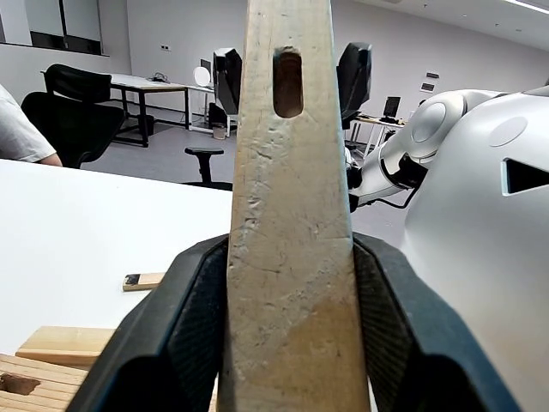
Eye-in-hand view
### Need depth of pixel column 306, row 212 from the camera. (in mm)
Looks like 81 mm.

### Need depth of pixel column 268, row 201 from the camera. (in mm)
Looks like 83 mm.

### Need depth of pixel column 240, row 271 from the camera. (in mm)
Looks like 76 mm.

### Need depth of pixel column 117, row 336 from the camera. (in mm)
Looks like 53 mm.

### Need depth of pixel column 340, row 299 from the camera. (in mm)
Looks like 74 mm.

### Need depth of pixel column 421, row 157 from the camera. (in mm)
Looks like 329 mm.

